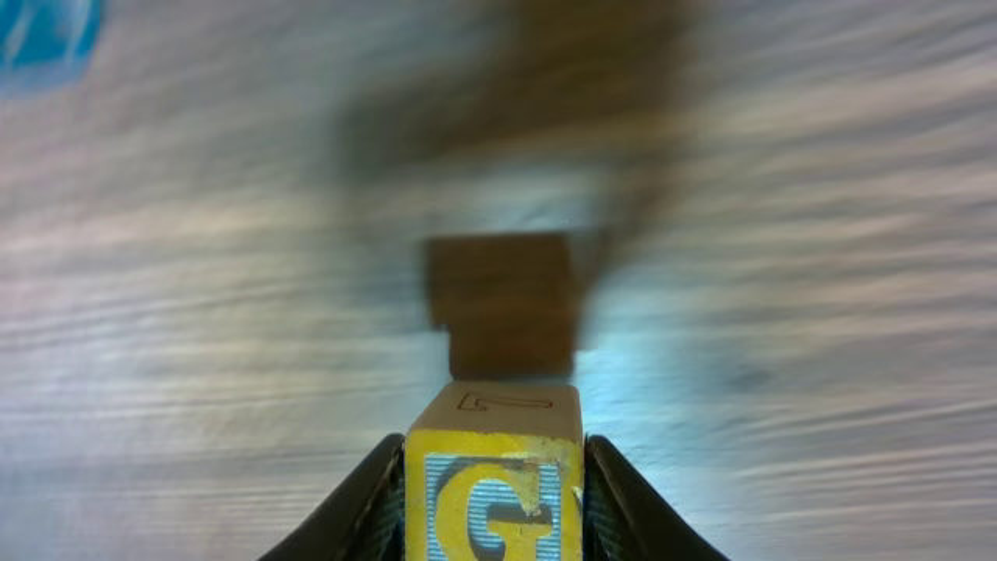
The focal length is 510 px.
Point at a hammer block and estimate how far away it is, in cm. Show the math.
Location: (493, 443)
Endpoints: (405, 471), (581, 471)
Size in the image = 581 - 405 = 176 px
True size ≈ 2.8 cm
Depth = focal length × true size / size in the image = 510 × 2.8 / 176 = 8.1 cm
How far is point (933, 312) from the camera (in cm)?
9.6
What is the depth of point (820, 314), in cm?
9.9
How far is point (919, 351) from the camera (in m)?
0.10
